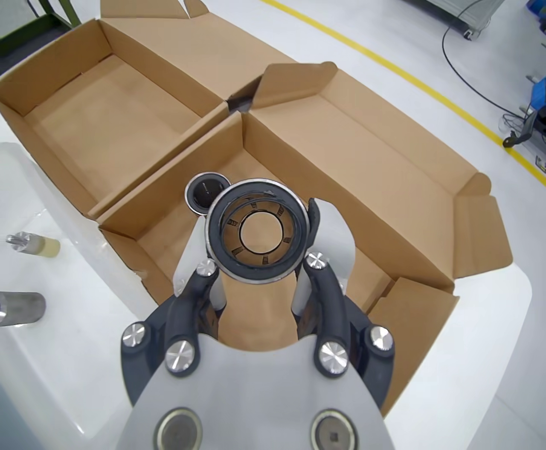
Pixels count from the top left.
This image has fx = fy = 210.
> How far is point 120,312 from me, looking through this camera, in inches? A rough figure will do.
10 inches
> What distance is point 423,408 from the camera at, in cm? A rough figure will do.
23 centimeters
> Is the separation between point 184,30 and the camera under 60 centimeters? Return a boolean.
True
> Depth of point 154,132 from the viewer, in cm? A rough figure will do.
32 centimeters
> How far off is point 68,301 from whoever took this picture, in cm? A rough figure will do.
24 centimeters
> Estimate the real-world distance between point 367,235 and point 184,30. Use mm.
490 millimeters
